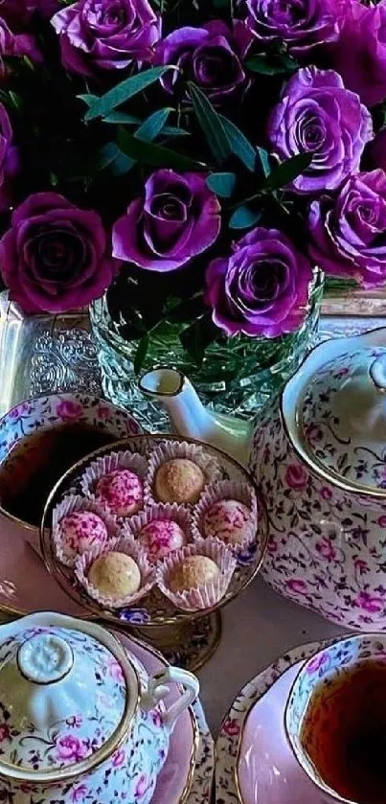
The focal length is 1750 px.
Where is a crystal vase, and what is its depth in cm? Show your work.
Location: (218, 370)
Edge pixels: (102, 372), (303, 356)
Size in the image = sqrt((303 - 102)**2 + (372 - 356)**2) = 202 px
Physical size ~ 12.9 cm
Depth = focal length * physical size / size in the image = 1750 * 12.9 / 202 = 111.8 cm
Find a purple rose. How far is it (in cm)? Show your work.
Location: (320, 128)
Edge pixels: (309, 67), (329, 189)
Size in the image = sqrt((329 - 309)**2 + (189 - 67)**2) = 124 px
Physical size ~ 6.7 cm
Depth = focal length * physical size / size in the image = 1750 * 6.7 / 124 = 94.6 cm
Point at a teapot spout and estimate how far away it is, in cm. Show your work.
Location: (195, 413)
Edge pixels: (144, 374), (248, 453)
Size in the image = sqrt((248 - 144)**2 + (453 - 374)**2) = 131 px
Physical size ~ 7.7 cm
Depth = focal length * physical size / size in the image = 1750 * 7.7 / 131 = 102.9 cm
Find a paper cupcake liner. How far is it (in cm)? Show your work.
Location: (114, 548)
Edge pixels: (75, 573), (154, 572)
Size in the image = sqrt((154 - 75)**2 + (573 - 572)**2) = 79 px
Physical size ~ 4.4 cm
Depth = focal length * physical size / size in the image = 1750 * 4.4 / 79 = 97.5 cm
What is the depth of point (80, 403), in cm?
107.8
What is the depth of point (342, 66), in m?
0.983
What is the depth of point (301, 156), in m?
0.937
